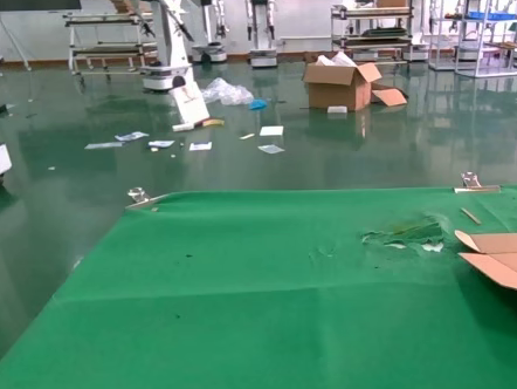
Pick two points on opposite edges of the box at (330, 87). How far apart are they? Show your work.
Physical size ≈ 54.1 cm
Opposite edges: (308, 87), (370, 87)
Size in the image = 370 − 308 = 62 px
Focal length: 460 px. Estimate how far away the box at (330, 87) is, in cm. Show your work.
Distance = focal length × physical size / size in the image = 460 × 54.1 / 62 = 401.4 cm
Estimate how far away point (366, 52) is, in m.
5.067
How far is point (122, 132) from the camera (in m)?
3.497
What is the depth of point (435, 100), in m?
4.283
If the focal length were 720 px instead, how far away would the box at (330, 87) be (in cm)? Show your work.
Distance = focal length × physical size / size in the image = 720 × 54.1 / 62 = 628.3 cm
